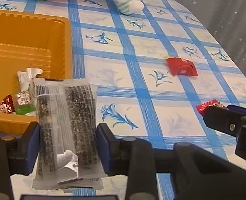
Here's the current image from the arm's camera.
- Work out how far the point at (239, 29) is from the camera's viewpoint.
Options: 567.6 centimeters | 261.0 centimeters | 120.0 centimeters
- 120.0 centimeters
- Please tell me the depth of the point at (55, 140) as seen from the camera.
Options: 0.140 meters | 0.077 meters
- 0.140 meters
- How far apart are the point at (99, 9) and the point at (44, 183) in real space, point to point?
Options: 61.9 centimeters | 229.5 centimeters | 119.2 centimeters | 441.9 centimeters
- 61.9 centimeters
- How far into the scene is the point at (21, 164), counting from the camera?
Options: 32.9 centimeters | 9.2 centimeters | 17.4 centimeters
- 9.2 centimeters
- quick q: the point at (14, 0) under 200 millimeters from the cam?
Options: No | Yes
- No
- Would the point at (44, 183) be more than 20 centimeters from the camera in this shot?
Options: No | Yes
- No
